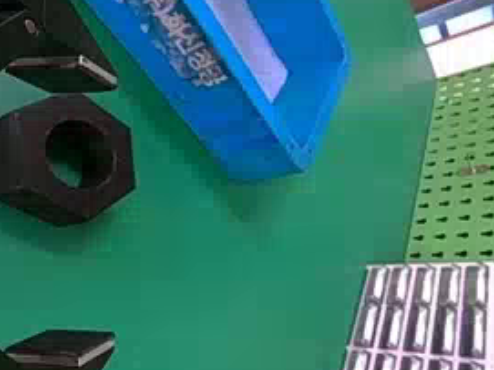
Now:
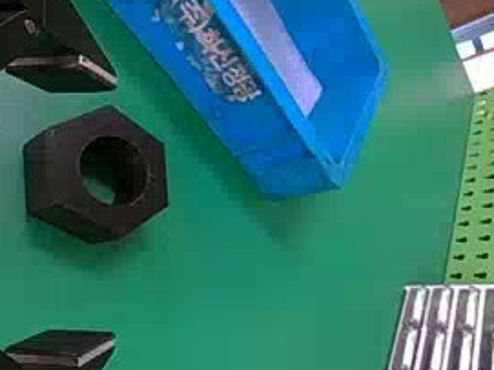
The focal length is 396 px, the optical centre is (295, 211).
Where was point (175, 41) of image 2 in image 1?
[140, 23]
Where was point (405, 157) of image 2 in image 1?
[369, 141]
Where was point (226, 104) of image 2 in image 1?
[192, 88]
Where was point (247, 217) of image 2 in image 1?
[213, 200]
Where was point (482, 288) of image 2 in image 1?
[437, 267]
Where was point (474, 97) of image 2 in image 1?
[437, 83]
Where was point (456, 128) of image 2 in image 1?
[418, 113]
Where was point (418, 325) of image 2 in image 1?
[378, 302]
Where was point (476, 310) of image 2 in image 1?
[432, 287]
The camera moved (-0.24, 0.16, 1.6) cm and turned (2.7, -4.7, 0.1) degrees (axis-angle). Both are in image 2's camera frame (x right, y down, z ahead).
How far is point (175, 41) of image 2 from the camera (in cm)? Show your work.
Match in image 1: (140, 23)
Lens distortion: small
With the camera's turn undone = (140, 23) rotated by (-2.7, 4.7, -0.1) degrees = (179, 50)
Shift in y = 50 − 41 = 9 px, too small to triangulate
Estimated depth ≈ 35.6 cm
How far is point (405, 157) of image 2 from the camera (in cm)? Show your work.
Match in image 1: (369, 141)
Lens distortion: small
With the camera's turn undone = (369, 141) rotated by (-2.7, 4.7, -0.1) degrees = (402, 159)
Shift in x = 402 − 405 = -3 px, too small to triangulate
Estimated depth ≈ 79.7 cm
